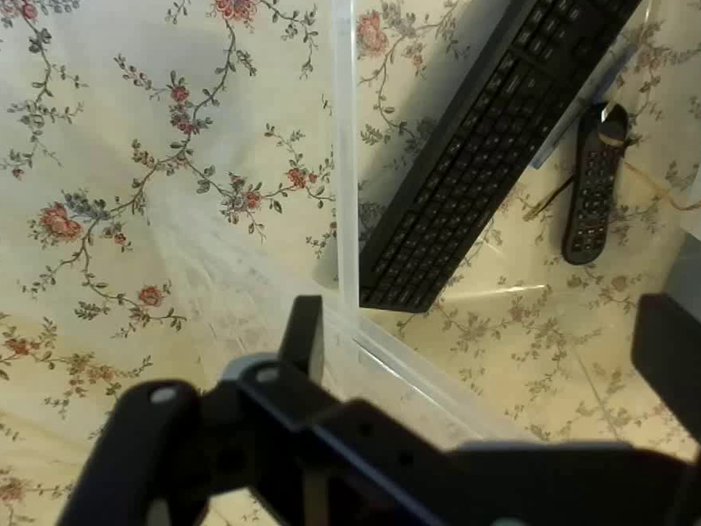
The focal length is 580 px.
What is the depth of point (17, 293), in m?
0.548
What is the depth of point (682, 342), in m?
0.135
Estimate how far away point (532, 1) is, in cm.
50.3
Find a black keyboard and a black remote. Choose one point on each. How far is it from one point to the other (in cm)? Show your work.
Black keyboard: at (496, 136), depth ≈ 57.6 cm
Black remote: at (591, 184), depth ≈ 62.5 cm
Gap in the image plane ≈ 12.1 cm
Depth gap = 62.5 − 57.6 = 4.9 cm
Straight-line distance = √(gap in the image plane² + depth gap²) = √(12.1² + 4.9²) = 13.1 cm
